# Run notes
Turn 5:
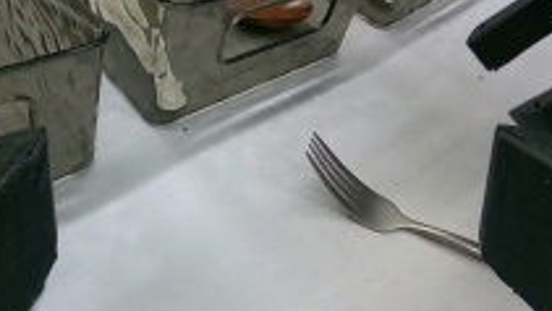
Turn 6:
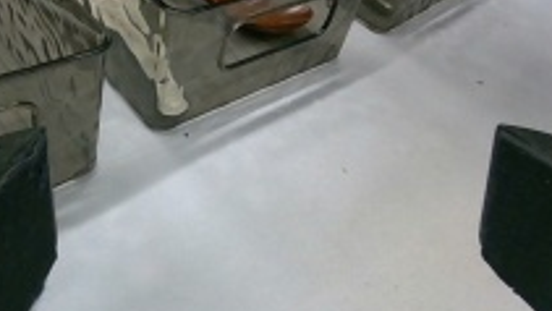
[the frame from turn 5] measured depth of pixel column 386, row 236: 287 mm.
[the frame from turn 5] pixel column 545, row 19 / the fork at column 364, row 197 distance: 123 mm.
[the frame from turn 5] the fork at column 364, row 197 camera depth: 296 mm.
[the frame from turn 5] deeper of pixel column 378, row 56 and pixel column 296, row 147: Pixel column 378, row 56.
